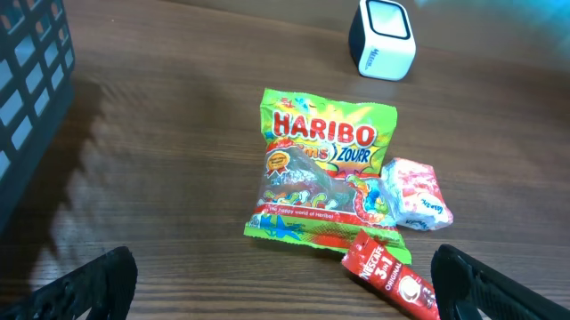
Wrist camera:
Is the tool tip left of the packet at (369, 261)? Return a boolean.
True

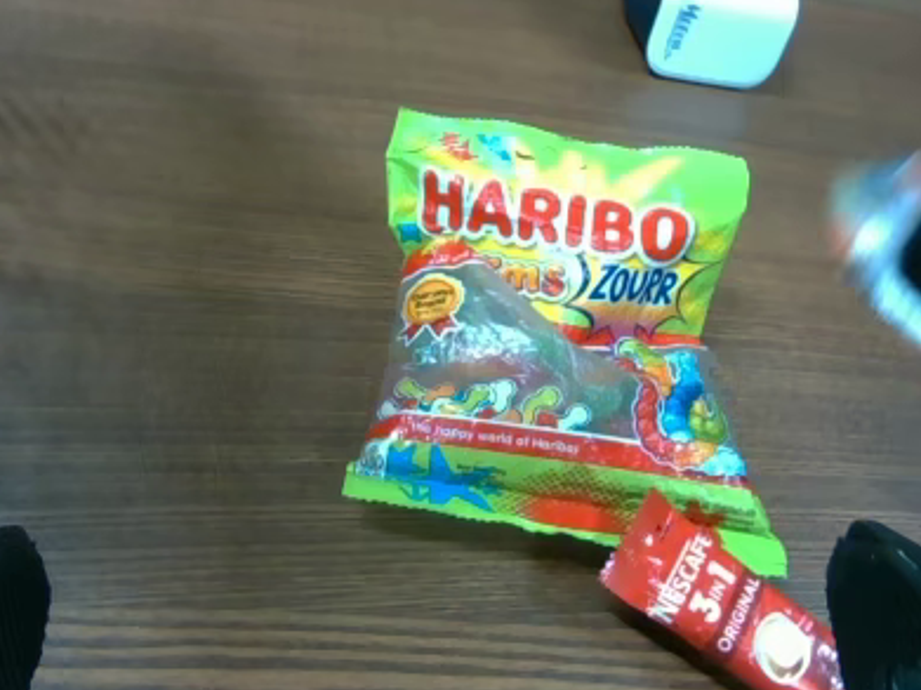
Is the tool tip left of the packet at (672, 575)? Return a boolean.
True

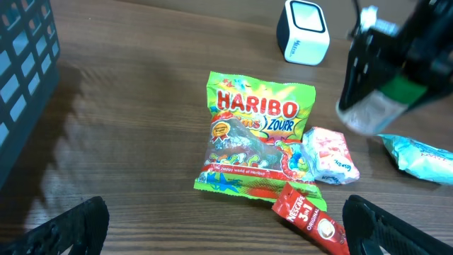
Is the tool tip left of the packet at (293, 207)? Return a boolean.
True

